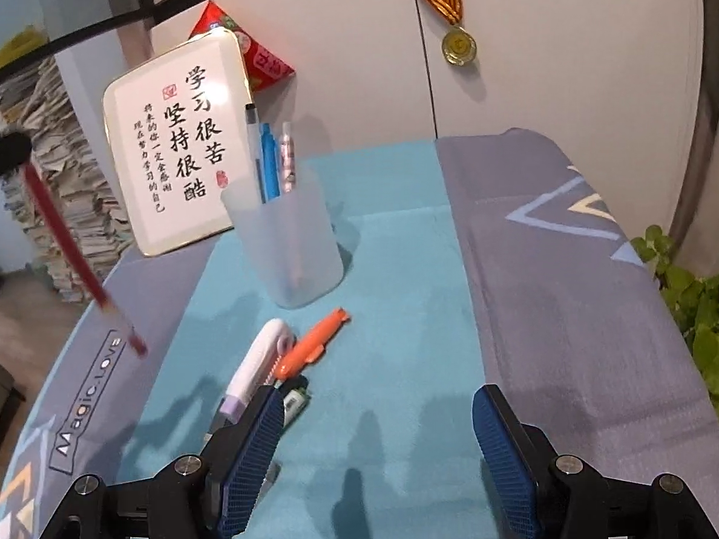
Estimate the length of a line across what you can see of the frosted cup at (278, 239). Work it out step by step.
Physical size: about 6.8 cm
Endpoints: (243, 251), (330, 222)
Size in the image = sqrt((330 - 243)^2 + (251 - 222)^2) = 92 px
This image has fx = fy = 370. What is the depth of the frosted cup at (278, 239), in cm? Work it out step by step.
Distance = focal length * physical size / size in the image = 370 * 6.8 / 92 = 27.3 cm
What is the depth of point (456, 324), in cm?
25.1
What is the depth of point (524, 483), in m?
0.07
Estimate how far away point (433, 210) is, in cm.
35.3
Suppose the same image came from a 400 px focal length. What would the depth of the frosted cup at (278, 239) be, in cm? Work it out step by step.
Distance = focal length * physical size / size in the image = 400 * 6.8 / 92 = 29.6 cm
